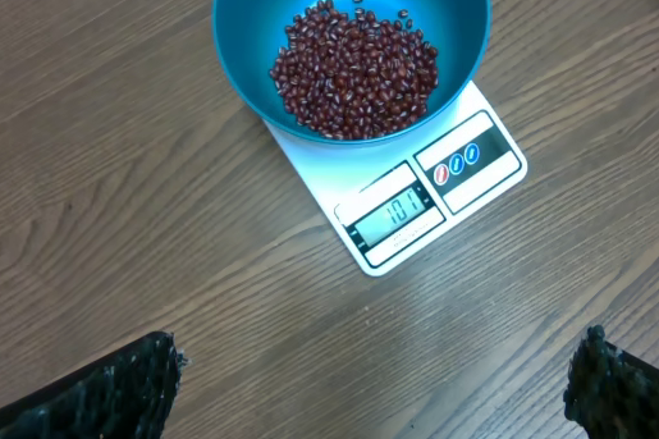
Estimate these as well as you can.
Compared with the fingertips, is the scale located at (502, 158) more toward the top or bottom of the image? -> Top.
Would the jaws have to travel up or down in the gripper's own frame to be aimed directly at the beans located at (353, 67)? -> up
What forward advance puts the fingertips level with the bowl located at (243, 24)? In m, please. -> 0.230
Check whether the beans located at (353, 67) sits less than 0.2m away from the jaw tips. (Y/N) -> N.
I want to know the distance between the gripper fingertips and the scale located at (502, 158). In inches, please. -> 10.0
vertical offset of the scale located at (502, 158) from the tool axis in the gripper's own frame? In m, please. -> down 0.033
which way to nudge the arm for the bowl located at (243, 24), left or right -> left
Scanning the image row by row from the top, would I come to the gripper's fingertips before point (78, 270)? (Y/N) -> N.
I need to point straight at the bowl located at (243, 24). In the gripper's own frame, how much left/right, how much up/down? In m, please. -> left 0.092, up 0.062
